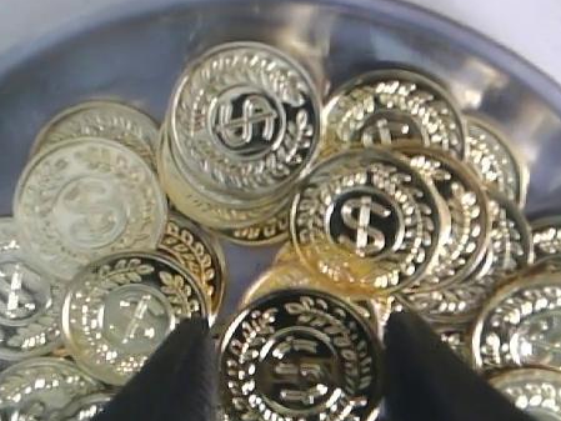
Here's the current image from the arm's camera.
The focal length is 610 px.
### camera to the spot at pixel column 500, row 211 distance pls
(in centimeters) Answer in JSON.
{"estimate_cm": 13.8}

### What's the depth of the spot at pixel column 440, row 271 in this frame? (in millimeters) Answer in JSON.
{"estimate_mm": 140}

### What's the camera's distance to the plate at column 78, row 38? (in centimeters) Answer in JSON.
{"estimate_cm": 13.7}

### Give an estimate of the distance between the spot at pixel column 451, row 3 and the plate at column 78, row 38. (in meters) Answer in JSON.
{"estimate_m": 0.085}

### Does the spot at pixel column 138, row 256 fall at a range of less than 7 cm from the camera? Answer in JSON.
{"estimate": false}

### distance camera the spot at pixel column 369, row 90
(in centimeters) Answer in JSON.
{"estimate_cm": 13.7}

